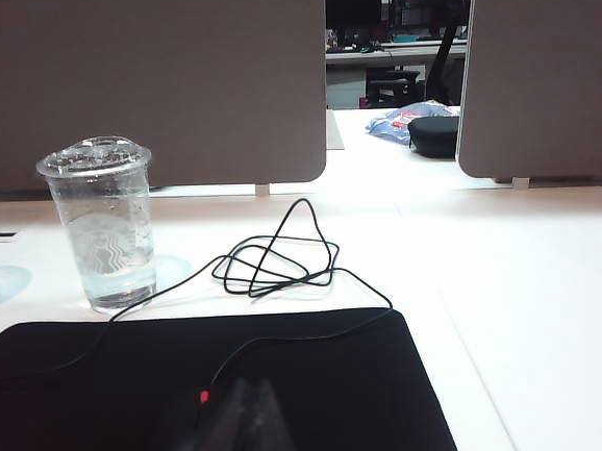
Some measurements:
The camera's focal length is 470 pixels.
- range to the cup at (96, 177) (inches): 15.6
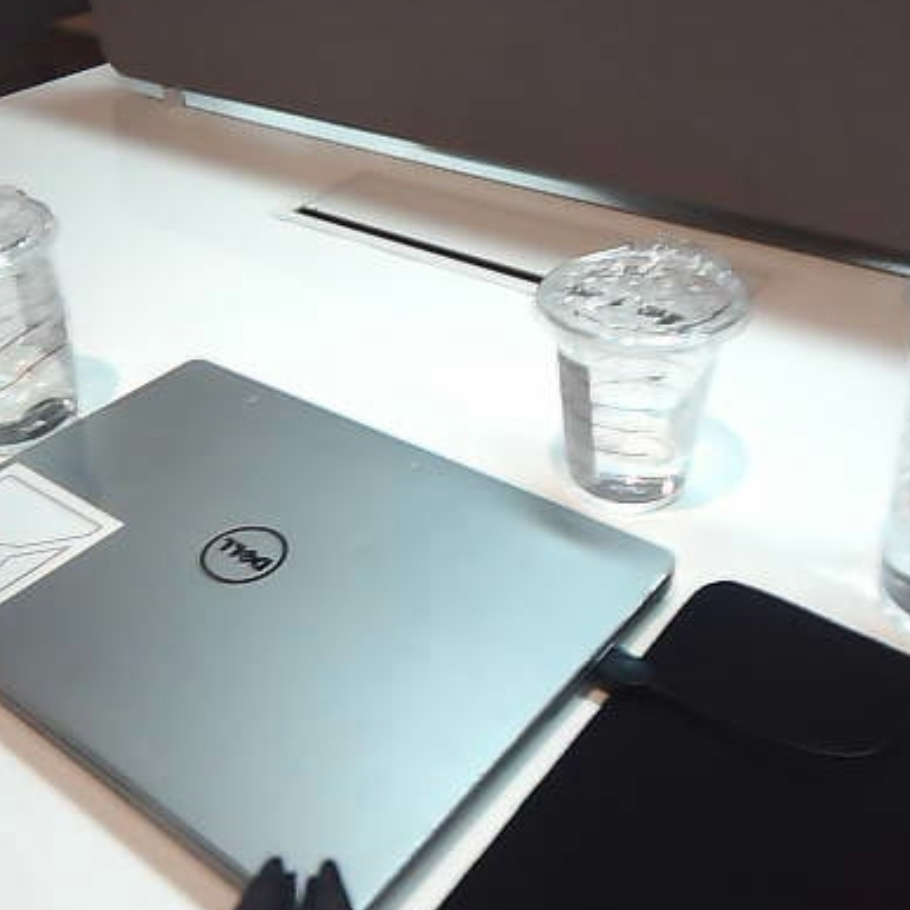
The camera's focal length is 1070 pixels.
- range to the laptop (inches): 17.8
